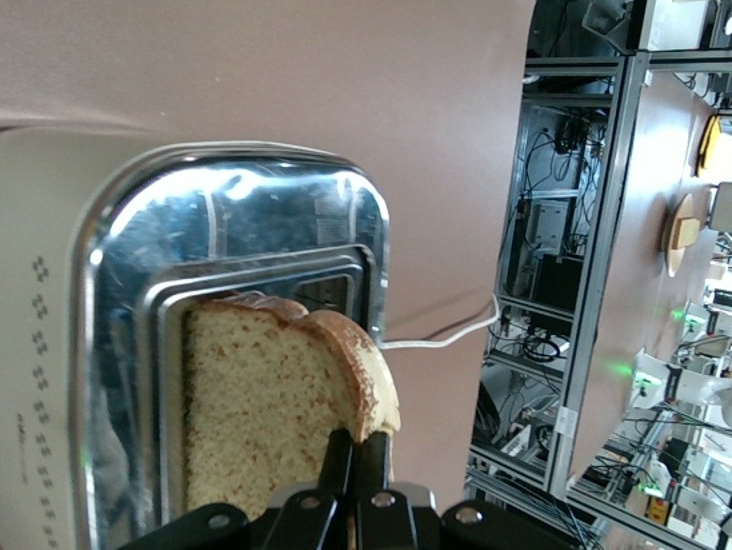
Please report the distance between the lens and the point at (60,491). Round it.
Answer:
18cm
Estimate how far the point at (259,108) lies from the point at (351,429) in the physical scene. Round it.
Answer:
31cm
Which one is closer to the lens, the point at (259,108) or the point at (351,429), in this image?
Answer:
the point at (351,429)
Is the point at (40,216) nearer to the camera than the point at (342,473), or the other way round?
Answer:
the point at (342,473)
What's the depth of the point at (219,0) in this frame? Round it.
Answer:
36cm
